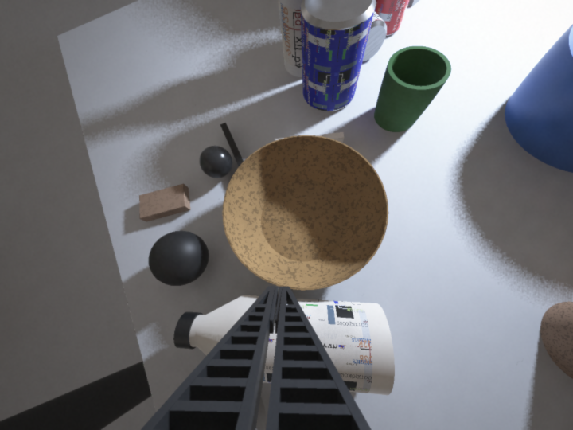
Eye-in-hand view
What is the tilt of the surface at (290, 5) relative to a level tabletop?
90°

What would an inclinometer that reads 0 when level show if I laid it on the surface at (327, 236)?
0°

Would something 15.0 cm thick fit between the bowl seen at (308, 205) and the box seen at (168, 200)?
No

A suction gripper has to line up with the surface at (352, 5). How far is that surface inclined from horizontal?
0°

